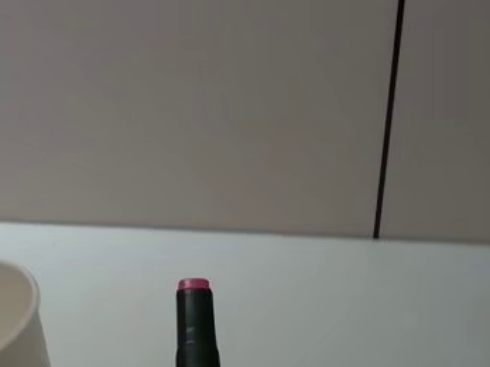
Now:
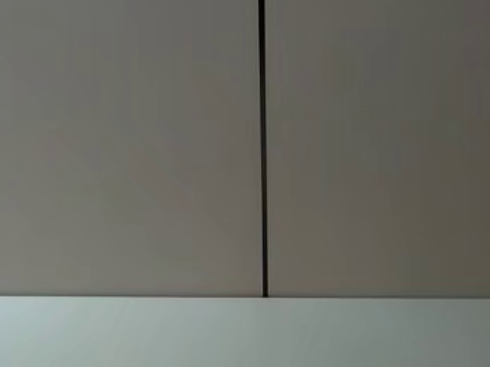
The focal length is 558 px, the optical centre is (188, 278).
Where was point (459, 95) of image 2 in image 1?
out of view
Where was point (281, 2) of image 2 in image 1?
out of view
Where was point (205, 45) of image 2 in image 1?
out of view
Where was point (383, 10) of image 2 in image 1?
out of view
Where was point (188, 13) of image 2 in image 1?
out of view
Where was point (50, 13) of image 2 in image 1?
out of view
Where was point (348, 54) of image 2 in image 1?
out of view
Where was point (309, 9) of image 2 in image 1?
out of view
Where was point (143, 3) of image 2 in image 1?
out of view
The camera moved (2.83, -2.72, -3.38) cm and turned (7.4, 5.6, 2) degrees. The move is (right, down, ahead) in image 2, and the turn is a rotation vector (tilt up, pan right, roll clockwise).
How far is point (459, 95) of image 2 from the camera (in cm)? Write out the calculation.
Match in image 1: out of view, so can't triangulate
Depth by eye ≈ 38.9 cm
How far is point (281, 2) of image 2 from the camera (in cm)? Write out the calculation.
Match in image 1: out of view, so can't triangulate
Depth by eye ≈ 36.8 cm
